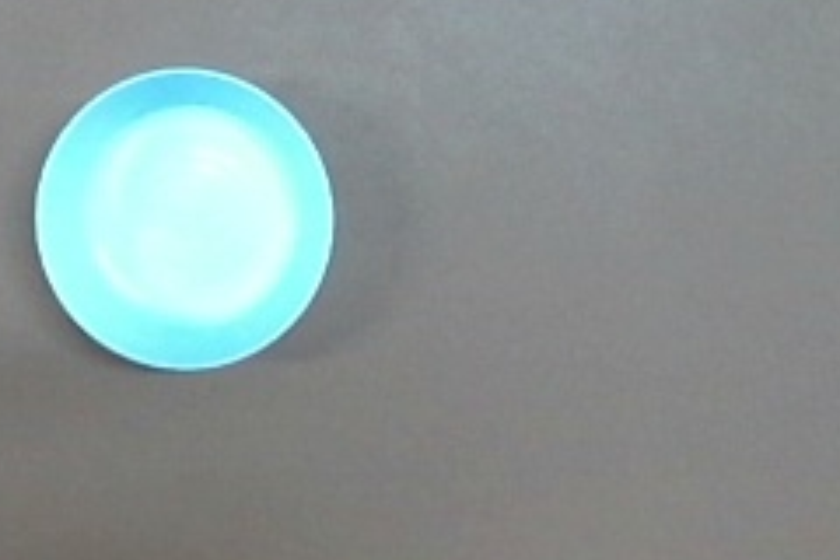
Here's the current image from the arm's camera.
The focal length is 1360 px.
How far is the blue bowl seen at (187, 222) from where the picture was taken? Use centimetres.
58.3 centimetres

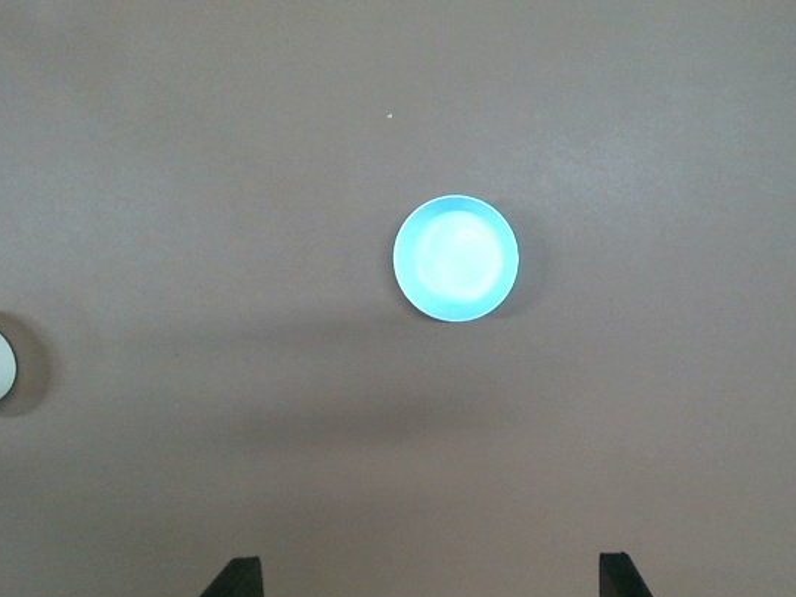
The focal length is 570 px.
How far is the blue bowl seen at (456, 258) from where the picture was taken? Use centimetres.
58.6 centimetres

